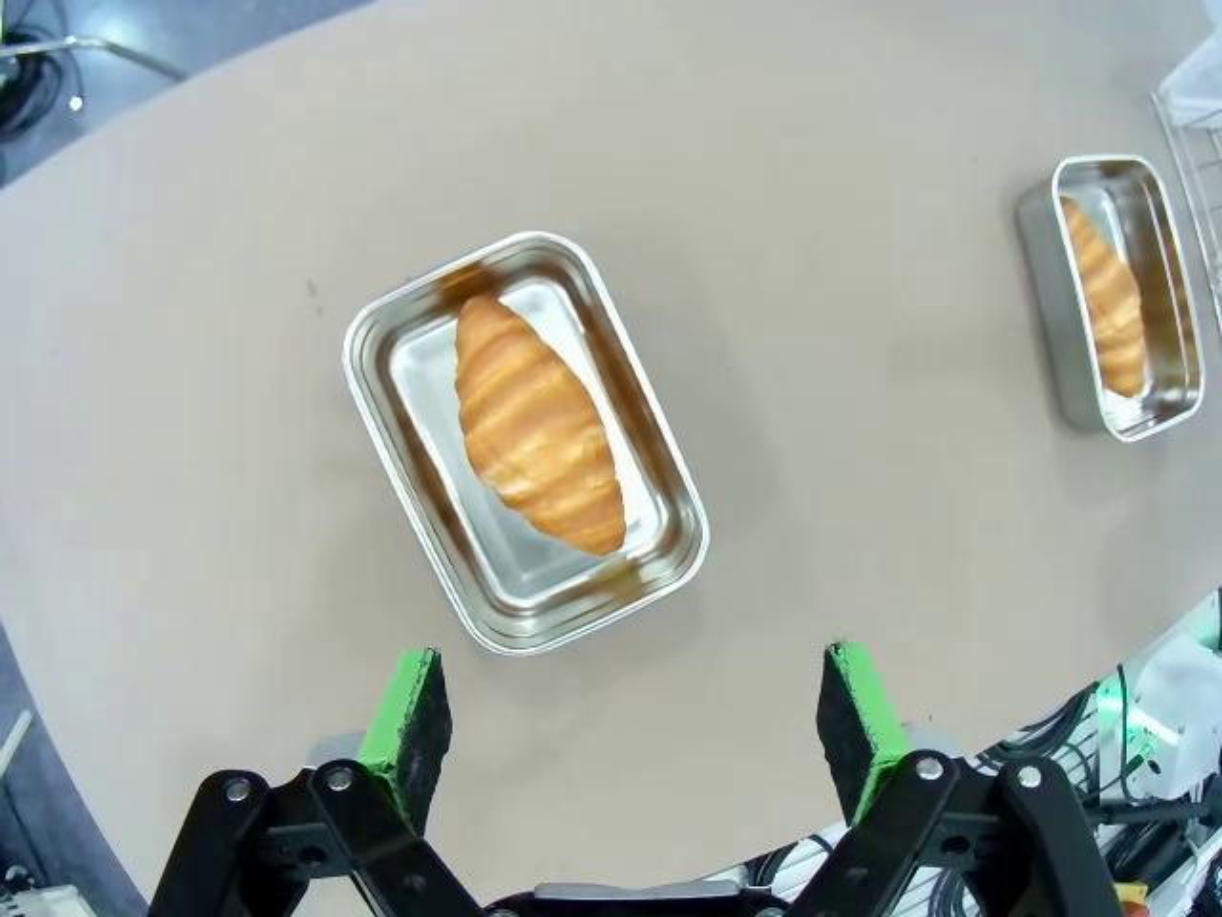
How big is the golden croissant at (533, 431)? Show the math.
Physical size: about 12.3 cm
Endpoints: (499, 302), (562, 539)
Apparent size = sqrt((562 - 499)^2 + (539 - 302)^2) = 245 px
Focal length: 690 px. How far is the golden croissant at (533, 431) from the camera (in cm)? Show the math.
Depth = focal length * physical size / apparent size = 690 * 12.3 / 245 = 34.6 cm
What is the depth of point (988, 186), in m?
0.384
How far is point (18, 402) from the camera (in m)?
0.332
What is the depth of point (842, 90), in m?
0.369
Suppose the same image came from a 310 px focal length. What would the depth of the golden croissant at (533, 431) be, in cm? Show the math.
Depth = focal length * physical size / apparent size = 310 * 12.3 / 245 = 15.6 cm
